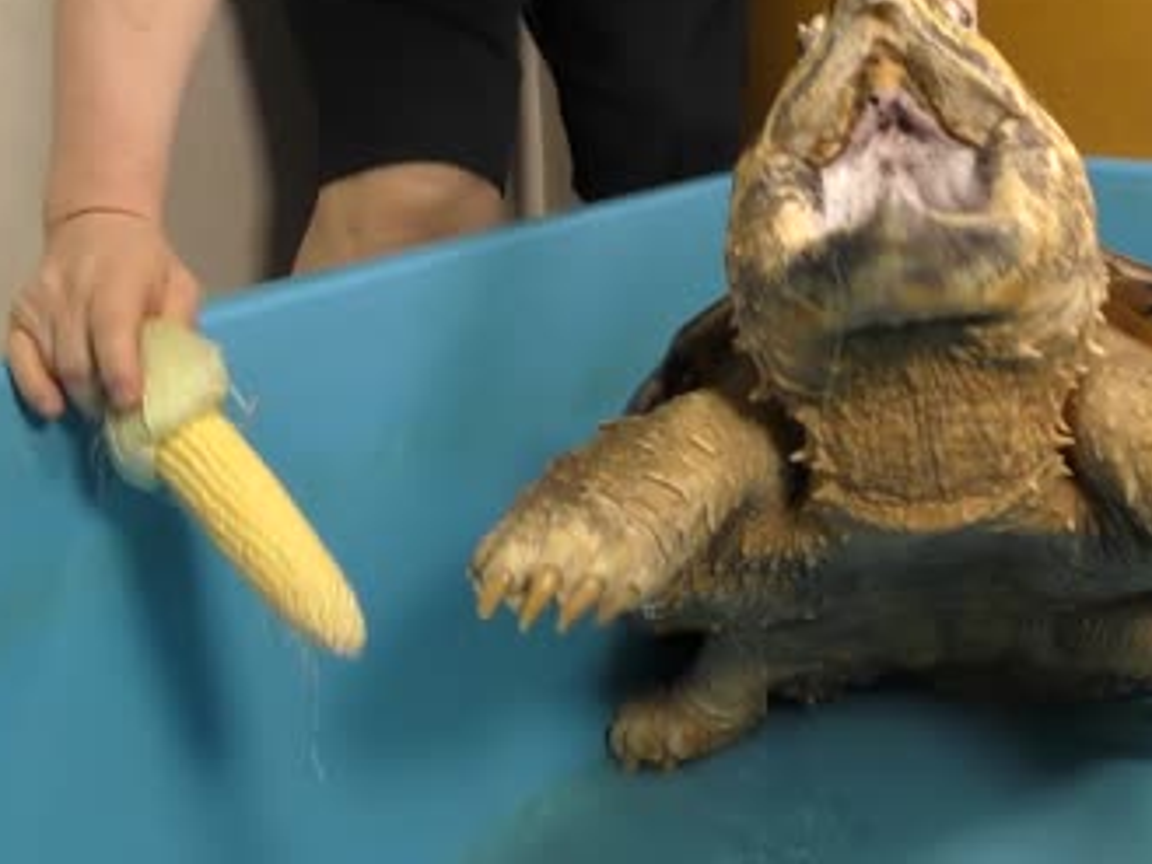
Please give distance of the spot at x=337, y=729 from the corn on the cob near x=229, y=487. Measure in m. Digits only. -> 0.3
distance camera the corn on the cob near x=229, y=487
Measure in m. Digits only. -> 1.3
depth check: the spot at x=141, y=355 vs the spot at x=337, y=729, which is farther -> spot at x=337, y=729
